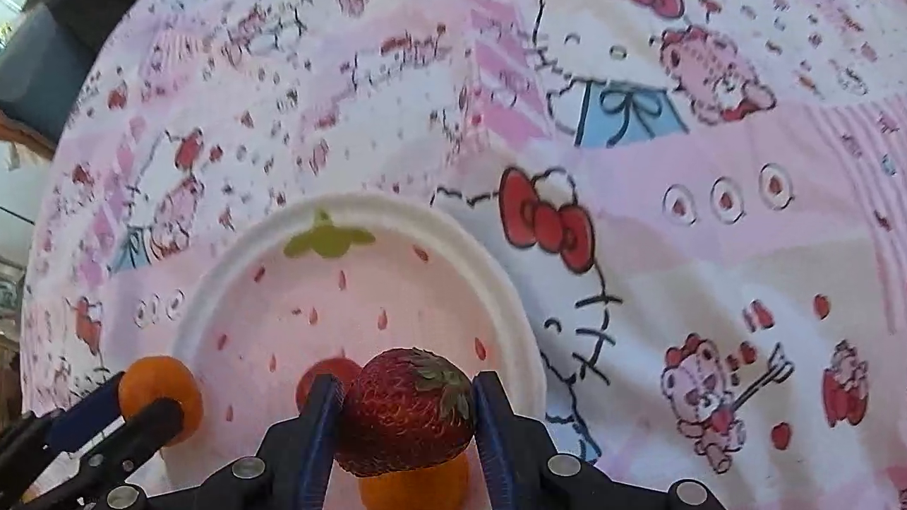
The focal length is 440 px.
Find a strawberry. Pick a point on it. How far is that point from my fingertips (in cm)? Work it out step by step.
Where the fingertips would meet: at (409, 394), depth ~ 12.9 cm
Strawberry: at (406, 415), depth ~ 10.0 cm
Ahead = object depth - fingertip depth = 10.0 - 12.9 = -2.9 cm
Right of the fingertips ~ -0.1 cm
Down from the fingertips ~ -0.3 cm
Distance = sqrt(ahead**2 + right**2 + down**2) = sqrt((-2.9)**2 + (-0.1)**2 + (-0.3)**2) = 2.9 cm
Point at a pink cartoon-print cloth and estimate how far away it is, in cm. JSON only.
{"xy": [684, 61], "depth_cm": 15.1}
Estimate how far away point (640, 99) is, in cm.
15.8
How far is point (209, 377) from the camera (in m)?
0.222
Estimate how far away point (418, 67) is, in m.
0.223
